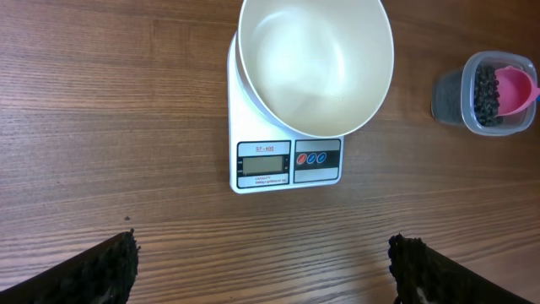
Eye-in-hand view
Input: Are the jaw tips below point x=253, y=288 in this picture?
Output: no
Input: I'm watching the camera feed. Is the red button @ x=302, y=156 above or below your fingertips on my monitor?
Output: above
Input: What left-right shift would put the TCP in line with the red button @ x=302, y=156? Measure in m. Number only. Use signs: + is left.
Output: -0.039
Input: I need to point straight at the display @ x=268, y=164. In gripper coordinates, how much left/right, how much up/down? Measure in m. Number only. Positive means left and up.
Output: (0.003, -0.084)
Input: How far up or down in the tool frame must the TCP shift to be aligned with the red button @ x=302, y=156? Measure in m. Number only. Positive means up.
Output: -0.083
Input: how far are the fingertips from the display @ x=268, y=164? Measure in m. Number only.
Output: 0.233
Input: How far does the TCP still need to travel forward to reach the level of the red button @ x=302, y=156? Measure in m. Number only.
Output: 0.235
